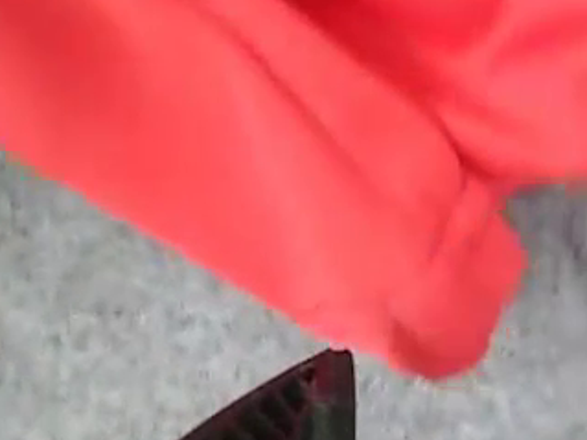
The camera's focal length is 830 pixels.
The surface at x=133, y=418 is how far from the surface at x=378, y=150?

Approx. 10 cm.

What's the z-distance of the surface at x=363, y=383 from the camera?

Approx. 20 cm.

Which object lies further away from the lens, the surface at x=378, y=150 or the surface at x=133, y=418?

The surface at x=133, y=418.

Given 40 cm, is the surface at x=197, y=324 nearer the camera than that? Write 1 for yes and 0 for no.

1

